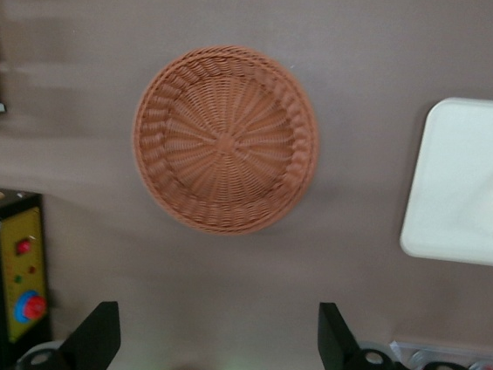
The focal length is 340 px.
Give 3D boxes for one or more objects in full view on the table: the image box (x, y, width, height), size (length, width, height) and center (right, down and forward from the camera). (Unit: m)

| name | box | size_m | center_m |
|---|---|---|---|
| brown wicker basket | [134, 46, 184, 189] | [0.285, 0.282, 0.056] | [-0.034, -0.065, 0.557] |

